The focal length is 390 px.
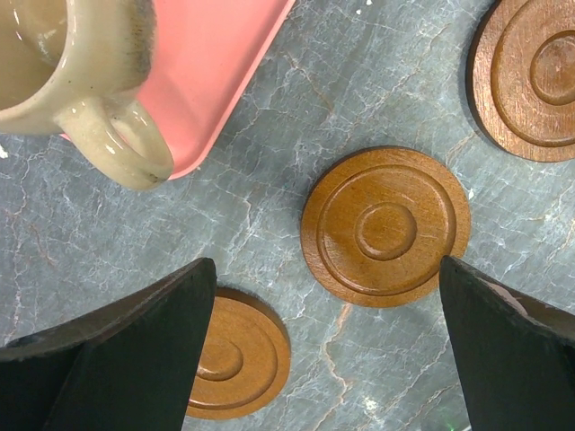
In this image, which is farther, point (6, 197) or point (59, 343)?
point (6, 197)

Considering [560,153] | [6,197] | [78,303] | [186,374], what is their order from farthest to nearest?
1. [78,303]
2. [6,197]
3. [560,153]
4. [186,374]

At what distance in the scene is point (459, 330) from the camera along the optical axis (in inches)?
4.72

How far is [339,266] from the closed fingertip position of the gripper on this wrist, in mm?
107

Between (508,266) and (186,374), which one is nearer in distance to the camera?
(186,374)

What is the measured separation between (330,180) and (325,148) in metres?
0.020

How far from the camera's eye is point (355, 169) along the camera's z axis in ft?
0.755

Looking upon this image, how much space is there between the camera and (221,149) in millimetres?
240

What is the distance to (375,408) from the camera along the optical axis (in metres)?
0.306

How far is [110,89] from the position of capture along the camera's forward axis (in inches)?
6.51

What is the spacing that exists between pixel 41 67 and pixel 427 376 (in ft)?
1.064

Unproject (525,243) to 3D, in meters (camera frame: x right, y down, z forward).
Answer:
(0.165, 0.020, 0.252)

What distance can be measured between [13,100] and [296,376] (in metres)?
0.244

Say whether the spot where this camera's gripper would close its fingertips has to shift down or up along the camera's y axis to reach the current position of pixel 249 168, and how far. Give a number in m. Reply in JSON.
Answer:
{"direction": "up", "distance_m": 0.048}

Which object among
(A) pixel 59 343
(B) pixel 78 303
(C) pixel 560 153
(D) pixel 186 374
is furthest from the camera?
(B) pixel 78 303

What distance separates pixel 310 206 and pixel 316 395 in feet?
0.527

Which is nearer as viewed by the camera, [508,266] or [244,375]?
[508,266]

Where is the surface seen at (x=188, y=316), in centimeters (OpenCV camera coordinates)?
(-3.0, 3.1, 12.3)

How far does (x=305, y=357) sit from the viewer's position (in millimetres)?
290

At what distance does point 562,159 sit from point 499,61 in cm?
7.4

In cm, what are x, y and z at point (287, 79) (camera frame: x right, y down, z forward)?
(0.0, -7.8, 22.5)

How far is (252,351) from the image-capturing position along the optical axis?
0.278 meters

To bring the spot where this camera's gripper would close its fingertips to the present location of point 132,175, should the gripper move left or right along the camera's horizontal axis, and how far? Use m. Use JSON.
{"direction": "left", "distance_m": 0.079}

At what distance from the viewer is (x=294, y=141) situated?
23.6 centimetres

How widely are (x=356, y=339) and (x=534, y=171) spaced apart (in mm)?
170

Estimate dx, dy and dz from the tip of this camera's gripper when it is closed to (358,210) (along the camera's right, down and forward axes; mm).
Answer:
(31, -22, 93)

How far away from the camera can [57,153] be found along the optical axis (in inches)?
9.67
